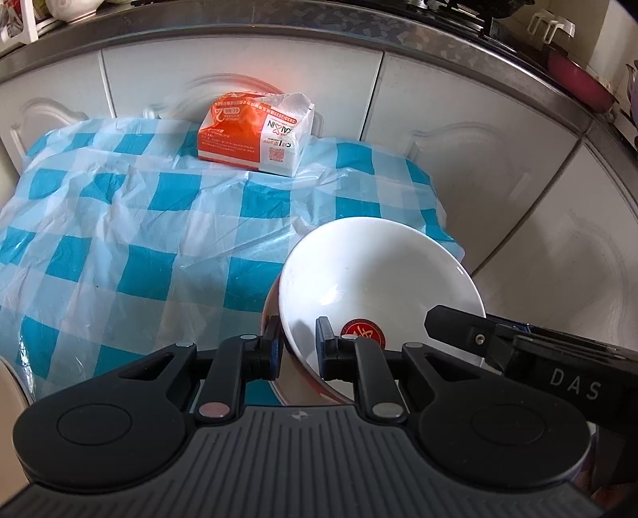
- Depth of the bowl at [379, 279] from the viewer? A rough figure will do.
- 19 centimeters
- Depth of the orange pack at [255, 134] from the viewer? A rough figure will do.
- 28 centimeters
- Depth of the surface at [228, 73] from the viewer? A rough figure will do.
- 31 centimeters
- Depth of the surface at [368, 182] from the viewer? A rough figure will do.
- 34 centimeters
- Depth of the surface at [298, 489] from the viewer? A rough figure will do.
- 4 centimeters
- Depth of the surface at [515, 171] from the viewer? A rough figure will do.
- 40 centimeters
